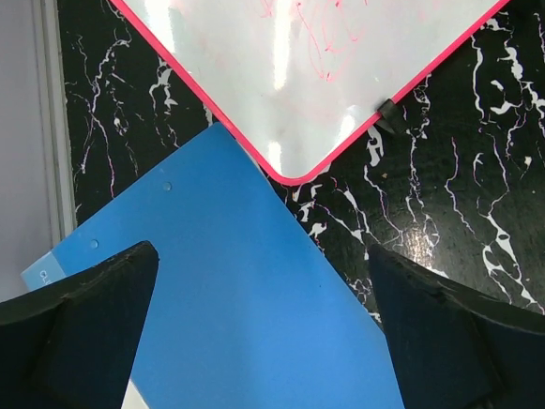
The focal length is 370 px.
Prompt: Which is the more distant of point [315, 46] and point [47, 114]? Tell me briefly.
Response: Farther: point [47, 114]

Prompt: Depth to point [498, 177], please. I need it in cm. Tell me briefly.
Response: The camera is 30.1cm from point [498, 177].

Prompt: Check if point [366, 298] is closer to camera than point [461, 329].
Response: nope

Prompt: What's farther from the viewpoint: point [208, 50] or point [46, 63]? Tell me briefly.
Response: Point [46, 63], it's more distant.

